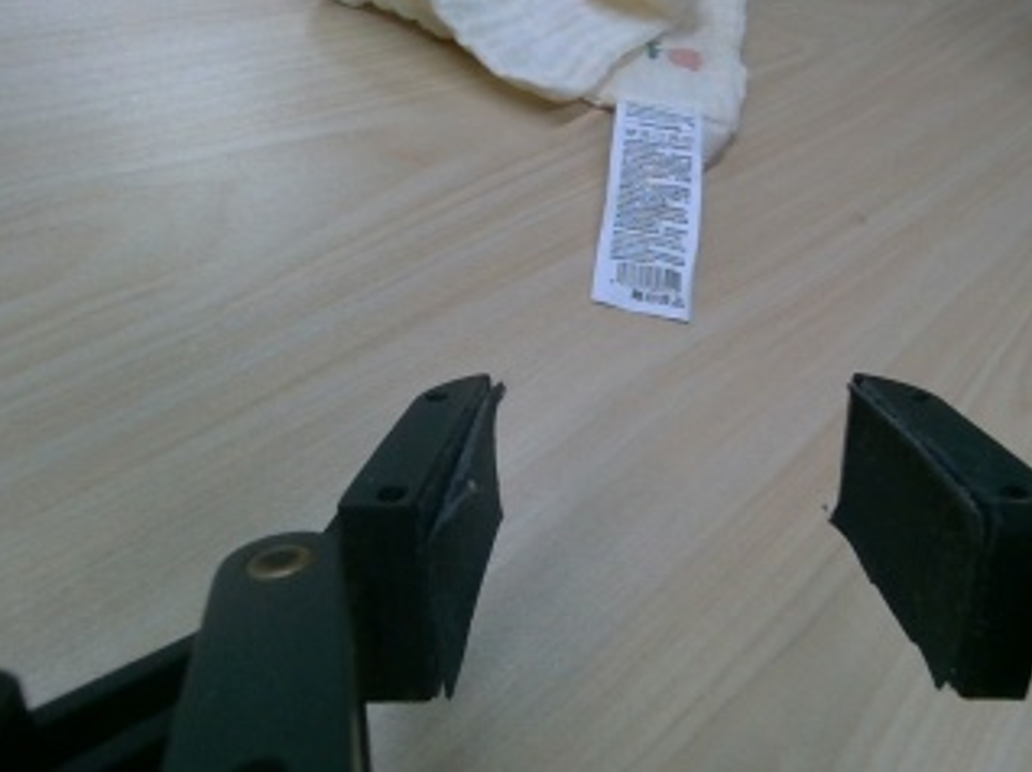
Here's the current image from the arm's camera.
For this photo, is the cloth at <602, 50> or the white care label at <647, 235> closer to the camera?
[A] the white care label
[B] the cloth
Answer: A
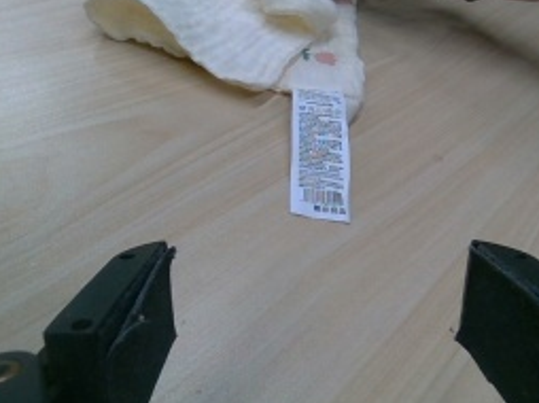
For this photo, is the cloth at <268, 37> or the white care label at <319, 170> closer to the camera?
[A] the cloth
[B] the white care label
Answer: B
